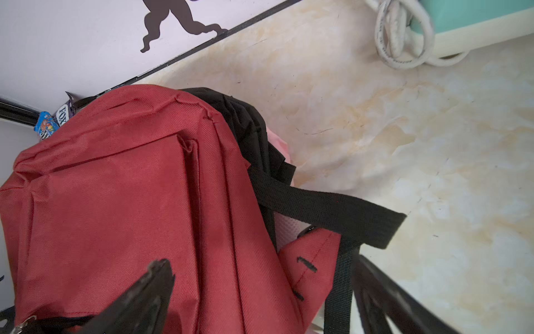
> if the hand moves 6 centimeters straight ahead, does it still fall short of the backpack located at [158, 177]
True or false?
True
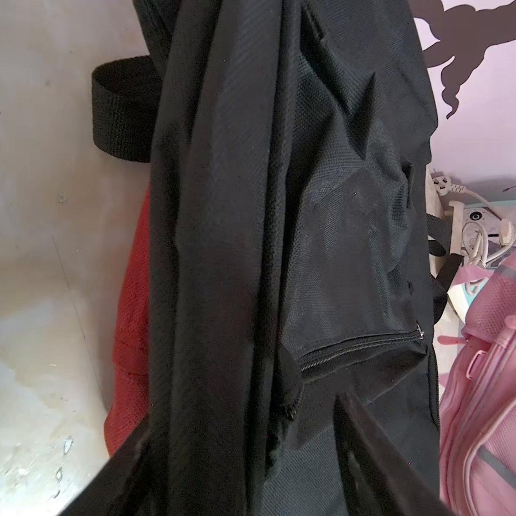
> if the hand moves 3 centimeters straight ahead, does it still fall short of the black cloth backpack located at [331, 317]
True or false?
True
